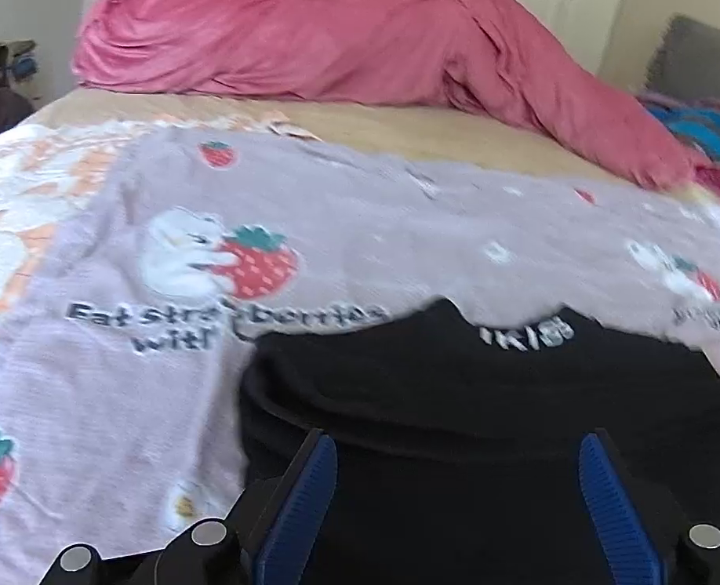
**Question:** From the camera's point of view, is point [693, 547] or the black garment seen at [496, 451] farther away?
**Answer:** The black garment seen at [496, 451]

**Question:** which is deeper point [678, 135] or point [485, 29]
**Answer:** Point [678, 135]

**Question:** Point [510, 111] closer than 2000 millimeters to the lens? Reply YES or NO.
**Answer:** YES

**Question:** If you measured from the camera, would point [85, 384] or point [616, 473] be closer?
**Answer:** Point [616, 473]

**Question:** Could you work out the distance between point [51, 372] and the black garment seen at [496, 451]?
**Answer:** Around 297 millimeters

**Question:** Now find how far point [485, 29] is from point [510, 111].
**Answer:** Around 243 millimeters

